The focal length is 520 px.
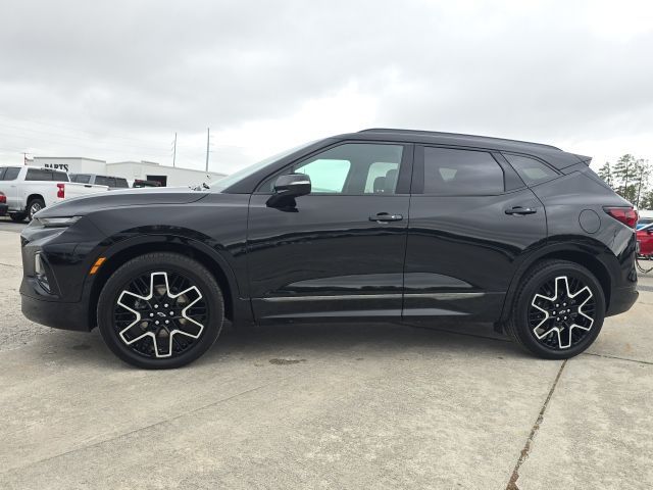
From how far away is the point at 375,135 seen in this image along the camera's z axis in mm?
3781

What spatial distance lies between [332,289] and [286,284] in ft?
1.00

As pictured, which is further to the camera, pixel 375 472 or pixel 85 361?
pixel 85 361

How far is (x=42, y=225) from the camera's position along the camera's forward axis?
3402mm

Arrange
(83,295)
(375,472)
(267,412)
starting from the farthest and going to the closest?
1. (83,295)
2. (267,412)
3. (375,472)

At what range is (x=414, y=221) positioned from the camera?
3.58 meters

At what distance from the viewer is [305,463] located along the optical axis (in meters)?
2.25

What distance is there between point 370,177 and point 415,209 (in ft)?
1.29

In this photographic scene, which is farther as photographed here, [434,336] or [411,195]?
[434,336]

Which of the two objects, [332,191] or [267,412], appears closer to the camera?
[267,412]

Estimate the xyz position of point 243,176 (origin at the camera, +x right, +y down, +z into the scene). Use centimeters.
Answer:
(-58, -48, 365)

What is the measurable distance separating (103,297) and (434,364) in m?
2.21

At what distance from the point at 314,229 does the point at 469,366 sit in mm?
1433

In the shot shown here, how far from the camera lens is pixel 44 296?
10.8 ft

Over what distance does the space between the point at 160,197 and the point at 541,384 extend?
8.93 ft

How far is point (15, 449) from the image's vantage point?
2.32m

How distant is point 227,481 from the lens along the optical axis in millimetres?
2102

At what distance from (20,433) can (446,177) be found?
298 centimetres

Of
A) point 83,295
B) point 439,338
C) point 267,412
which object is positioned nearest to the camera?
point 267,412

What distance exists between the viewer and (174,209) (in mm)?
3352

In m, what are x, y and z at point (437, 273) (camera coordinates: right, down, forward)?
(0.77, 0.19, 3.62)

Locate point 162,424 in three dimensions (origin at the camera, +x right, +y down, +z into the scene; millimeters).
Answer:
(-809, 885, 2590)

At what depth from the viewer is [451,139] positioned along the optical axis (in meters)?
3.89
